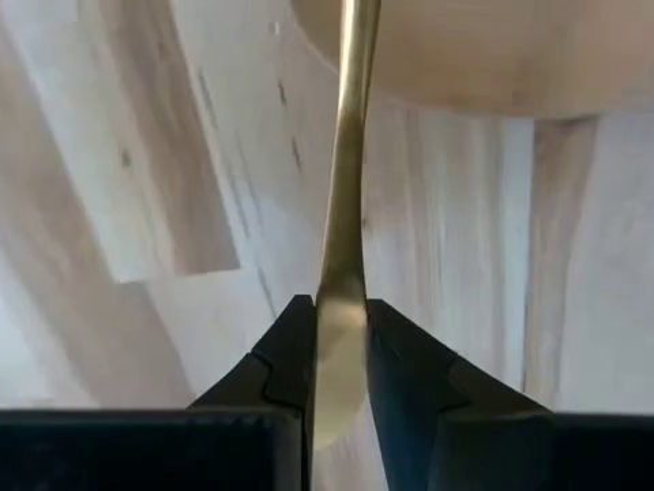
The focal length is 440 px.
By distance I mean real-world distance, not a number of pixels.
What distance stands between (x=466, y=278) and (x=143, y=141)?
4.15 inches

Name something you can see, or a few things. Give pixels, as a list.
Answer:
- wooden spoon (342, 259)

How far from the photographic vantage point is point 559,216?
5.17 inches

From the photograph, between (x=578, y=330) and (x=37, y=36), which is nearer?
(x=37, y=36)

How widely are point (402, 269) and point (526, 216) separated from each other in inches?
1.52

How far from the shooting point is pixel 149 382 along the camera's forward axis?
16.4cm

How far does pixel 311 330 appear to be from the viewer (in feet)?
0.285

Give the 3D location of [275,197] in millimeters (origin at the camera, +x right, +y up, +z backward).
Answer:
(-15, 14, -130)

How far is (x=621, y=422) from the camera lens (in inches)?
1.45

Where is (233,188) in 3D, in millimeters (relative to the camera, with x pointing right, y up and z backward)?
(-28, 17, -129)

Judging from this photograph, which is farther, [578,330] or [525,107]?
[578,330]

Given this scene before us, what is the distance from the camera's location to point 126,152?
12.4 centimetres

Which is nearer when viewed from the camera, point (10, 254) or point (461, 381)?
point (461, 381)

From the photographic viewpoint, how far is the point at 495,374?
15.9 cm

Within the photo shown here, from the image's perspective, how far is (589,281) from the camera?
0.462 feet

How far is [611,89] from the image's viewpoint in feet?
0.365

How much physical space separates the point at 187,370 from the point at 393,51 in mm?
127
